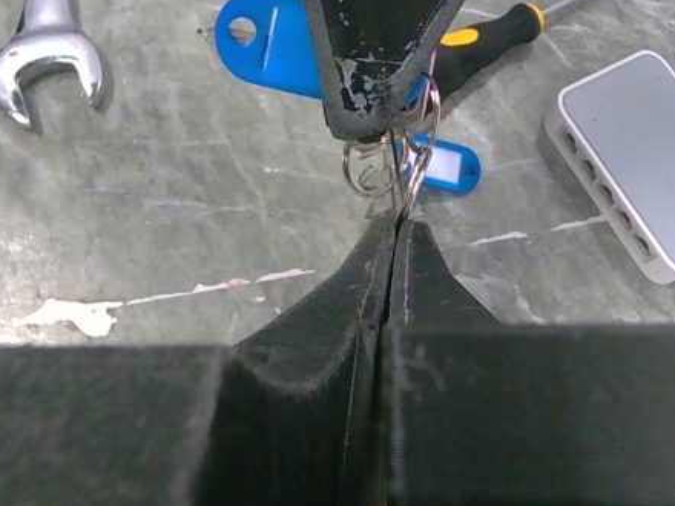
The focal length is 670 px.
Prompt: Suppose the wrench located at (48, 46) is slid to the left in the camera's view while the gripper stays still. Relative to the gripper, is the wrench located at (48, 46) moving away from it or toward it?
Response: away from it

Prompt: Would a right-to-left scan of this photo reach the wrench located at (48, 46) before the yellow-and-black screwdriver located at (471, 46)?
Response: no

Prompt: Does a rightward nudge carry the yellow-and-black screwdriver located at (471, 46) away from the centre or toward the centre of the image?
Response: away from the centre

